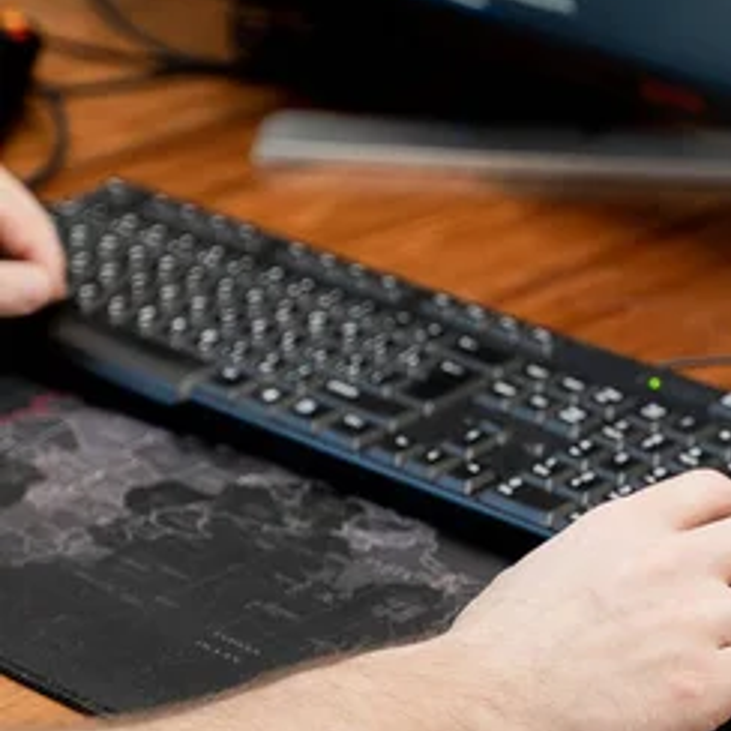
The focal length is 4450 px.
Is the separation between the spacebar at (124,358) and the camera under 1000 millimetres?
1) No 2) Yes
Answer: 1
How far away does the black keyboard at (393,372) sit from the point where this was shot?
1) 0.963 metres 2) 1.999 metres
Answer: 2
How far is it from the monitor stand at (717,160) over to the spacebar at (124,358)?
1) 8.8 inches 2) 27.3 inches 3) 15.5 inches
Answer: 3
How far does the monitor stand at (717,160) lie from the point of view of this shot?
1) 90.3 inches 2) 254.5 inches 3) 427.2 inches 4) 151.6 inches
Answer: 1
